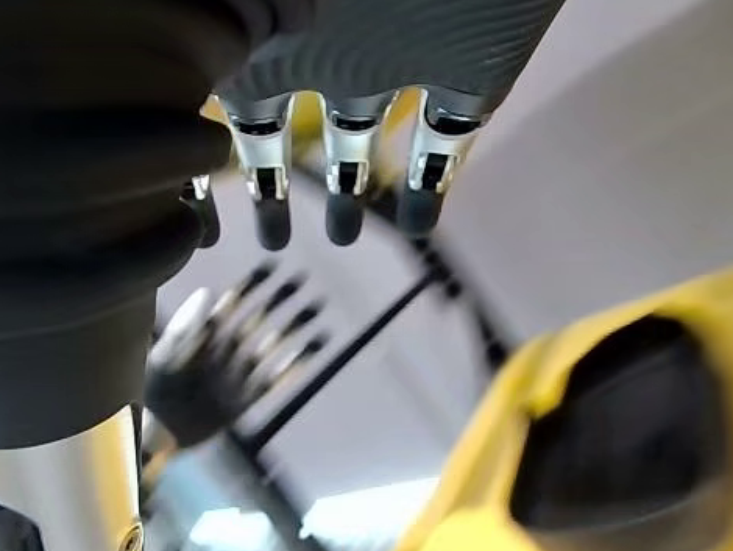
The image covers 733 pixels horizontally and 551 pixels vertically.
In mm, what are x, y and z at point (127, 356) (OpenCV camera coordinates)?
(-38, 13, 75)

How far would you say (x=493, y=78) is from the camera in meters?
0.105

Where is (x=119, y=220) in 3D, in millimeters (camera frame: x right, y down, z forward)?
(-32, -7, 61)

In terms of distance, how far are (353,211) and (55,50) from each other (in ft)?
0.596

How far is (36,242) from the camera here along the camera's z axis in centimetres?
5.6

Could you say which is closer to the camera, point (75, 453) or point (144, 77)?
point (144, 77)

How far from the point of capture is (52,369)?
67 millimetres

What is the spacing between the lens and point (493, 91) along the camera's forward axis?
0.111 meters

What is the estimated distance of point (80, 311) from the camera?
0.200 ft

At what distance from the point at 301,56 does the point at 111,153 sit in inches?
1.87

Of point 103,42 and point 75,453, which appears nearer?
point 103,42

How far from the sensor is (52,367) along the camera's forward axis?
0.067m

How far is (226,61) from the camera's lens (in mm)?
62

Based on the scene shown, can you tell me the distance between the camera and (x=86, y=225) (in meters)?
0.058

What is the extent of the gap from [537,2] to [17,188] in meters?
0.080

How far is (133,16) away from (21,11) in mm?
10

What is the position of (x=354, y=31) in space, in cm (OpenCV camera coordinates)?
(-0.2, -4.0, 8.6)

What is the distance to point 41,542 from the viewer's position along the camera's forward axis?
0.268 feet

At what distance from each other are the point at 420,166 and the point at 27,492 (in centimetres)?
14.6

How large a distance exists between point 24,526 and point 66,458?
0.019 metres
